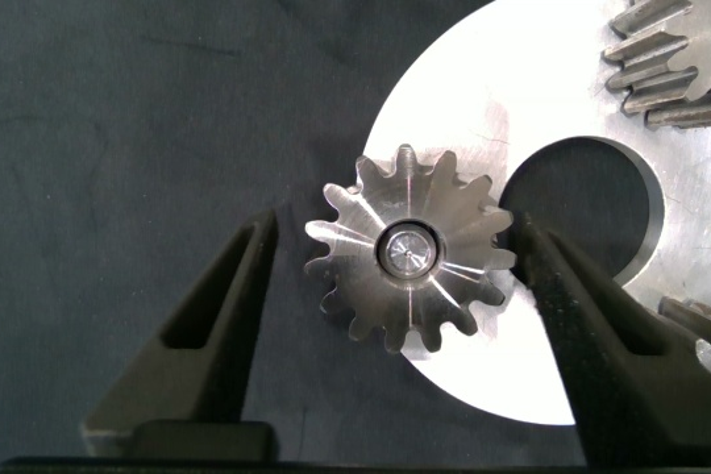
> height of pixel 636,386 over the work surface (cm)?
7.0
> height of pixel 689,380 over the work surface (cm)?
6.9
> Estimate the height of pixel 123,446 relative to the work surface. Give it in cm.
8.2
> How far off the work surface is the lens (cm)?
13.8
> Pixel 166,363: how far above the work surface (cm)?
7.0
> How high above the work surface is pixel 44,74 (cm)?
0.0
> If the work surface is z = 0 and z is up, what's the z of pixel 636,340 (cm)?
5.6
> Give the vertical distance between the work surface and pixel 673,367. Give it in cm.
6.6
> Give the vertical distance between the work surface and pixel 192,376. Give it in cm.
7.3
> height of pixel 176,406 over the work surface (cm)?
7.8
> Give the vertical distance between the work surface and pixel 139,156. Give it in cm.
0.0
